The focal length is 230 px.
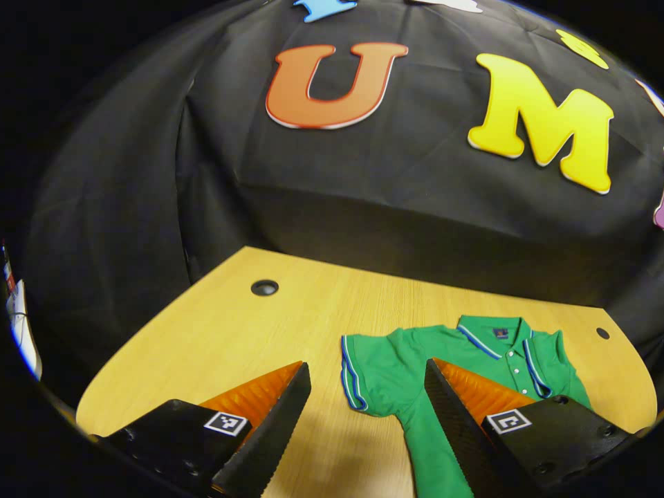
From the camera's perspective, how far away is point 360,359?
9.16 inches

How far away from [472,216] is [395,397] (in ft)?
1.111

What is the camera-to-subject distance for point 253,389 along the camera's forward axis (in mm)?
88

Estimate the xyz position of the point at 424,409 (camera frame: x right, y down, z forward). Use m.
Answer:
(0.088, 0.195, 0.161)

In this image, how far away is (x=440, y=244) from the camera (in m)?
0.368

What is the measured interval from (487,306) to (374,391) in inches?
12.06

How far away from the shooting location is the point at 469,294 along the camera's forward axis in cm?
37.6

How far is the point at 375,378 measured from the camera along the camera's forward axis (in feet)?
0.670

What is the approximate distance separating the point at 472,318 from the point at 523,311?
197mm

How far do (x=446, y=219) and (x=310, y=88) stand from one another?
36.1cm

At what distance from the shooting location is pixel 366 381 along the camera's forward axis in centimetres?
20.1

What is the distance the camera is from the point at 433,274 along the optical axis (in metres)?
0.401

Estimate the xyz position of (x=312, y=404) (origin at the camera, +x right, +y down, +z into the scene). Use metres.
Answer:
(-0.030, 0.188, 0.181)

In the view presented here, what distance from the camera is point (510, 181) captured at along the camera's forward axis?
0.273 meters

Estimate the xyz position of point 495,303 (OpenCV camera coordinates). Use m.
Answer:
(0.332, 0.132, 0.352)

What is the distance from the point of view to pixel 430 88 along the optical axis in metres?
0.236
